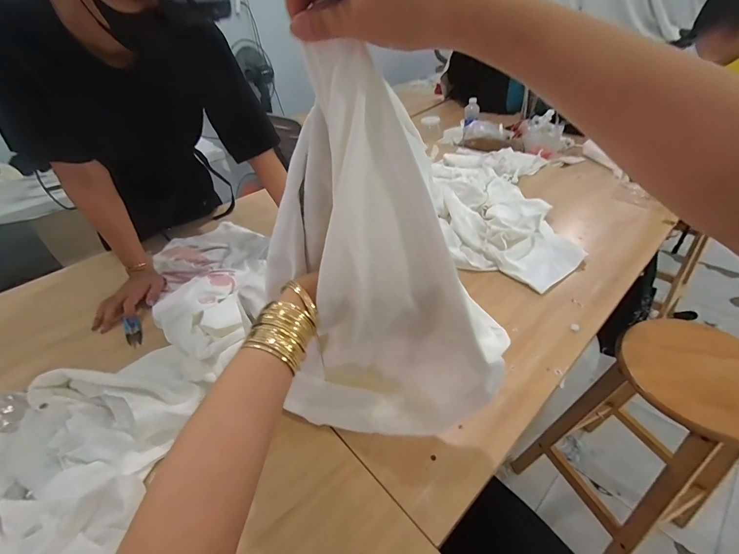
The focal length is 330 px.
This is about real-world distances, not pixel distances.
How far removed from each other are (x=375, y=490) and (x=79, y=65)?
3.218 feet

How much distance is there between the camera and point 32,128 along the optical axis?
2.152ft

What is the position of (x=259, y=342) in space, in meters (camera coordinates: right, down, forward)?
(-0.089, 0.053, 0.268)

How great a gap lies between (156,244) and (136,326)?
40.3 cm

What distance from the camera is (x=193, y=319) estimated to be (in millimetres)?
670

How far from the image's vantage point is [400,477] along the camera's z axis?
483mm

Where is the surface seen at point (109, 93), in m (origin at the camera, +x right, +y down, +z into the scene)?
(-0.590, -0.417, 0.753)

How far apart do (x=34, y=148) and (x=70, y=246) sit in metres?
1.271

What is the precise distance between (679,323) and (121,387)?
44.32 inches

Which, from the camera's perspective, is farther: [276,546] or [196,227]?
[196,227]

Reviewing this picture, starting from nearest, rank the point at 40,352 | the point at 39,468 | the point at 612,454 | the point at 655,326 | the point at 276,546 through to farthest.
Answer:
the point at 276,546
the point at 39,468
the point at 655,326
the point at 40,352
the point at 612,454

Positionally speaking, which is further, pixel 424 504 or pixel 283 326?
pixel 424 504

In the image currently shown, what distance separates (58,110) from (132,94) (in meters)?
0.165

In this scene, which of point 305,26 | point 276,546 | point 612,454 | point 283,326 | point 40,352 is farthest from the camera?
point 612,454

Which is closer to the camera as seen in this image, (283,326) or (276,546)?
(283,326)

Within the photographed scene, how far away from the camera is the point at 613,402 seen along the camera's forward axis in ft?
3.468

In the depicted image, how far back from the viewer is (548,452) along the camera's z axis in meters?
0.986

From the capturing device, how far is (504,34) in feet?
0.606

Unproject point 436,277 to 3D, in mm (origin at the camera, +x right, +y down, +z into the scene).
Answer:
(62, 1, 308)

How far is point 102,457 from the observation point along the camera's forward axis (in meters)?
0.503

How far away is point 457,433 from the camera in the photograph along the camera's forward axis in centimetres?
52.1

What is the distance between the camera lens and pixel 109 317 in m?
0.763

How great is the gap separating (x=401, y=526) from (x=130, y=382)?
1.628ft
